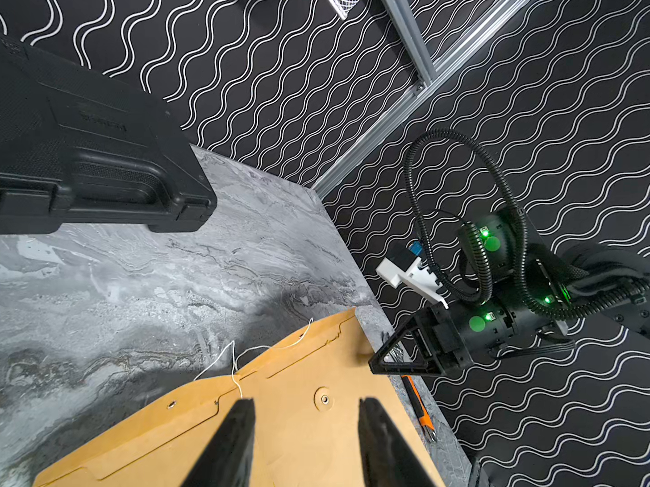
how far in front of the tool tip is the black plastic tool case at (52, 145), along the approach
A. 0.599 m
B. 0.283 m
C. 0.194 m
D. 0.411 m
C.
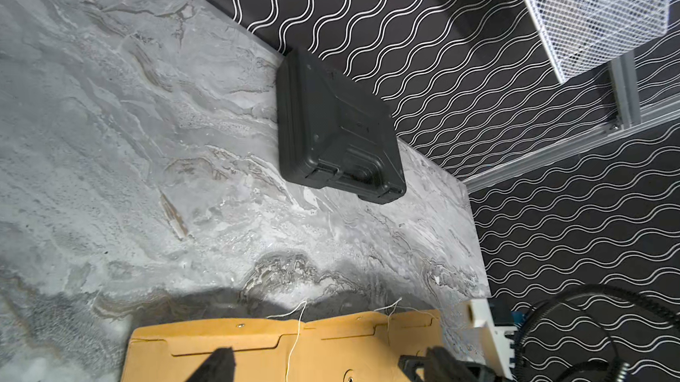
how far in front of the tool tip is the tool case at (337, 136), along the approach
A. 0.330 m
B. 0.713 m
A.
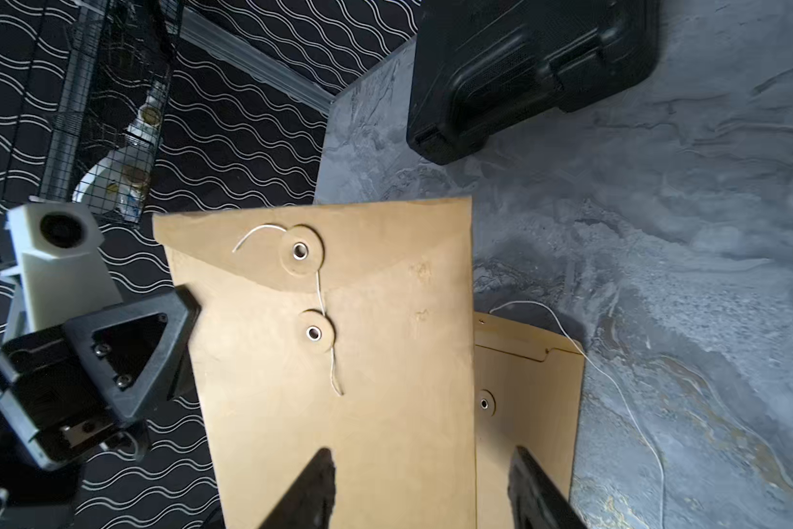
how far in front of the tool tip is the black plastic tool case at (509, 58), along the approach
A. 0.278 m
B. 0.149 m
A.
